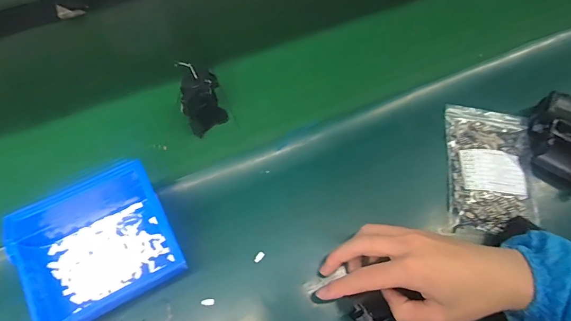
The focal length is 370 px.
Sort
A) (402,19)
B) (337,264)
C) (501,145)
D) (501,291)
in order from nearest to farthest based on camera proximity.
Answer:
(501,291) < (337,264) < (501,145) < (402,19)

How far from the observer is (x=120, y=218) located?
378 millimetres

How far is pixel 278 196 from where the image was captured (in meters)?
0.399

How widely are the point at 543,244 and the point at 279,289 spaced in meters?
0.239

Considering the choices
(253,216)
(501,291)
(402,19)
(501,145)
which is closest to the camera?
(501,291)

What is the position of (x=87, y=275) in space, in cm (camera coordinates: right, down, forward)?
(-19.1, 11.1, 35.8)

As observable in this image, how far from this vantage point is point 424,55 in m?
1.170

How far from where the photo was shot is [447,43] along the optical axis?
3.478 feet

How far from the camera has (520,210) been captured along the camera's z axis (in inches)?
16.00

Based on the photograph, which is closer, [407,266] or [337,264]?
[407,266]

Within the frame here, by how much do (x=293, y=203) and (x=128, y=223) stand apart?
0.561ft

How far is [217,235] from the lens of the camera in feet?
1.242

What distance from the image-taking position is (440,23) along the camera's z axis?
1009 mm

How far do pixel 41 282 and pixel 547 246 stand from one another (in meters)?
0.446

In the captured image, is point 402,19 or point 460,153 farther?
point 402,19

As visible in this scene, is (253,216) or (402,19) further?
(402,19)

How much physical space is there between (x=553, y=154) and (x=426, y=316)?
257mm

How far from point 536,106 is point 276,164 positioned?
13.26 inches

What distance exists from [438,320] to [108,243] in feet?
1.035

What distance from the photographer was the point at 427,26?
3.504 ft

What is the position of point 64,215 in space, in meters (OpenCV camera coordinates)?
(-0.222, 0.055, 0.371)

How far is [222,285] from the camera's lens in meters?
0.364

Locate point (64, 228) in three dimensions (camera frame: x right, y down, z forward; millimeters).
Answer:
(-221, 67, 370)
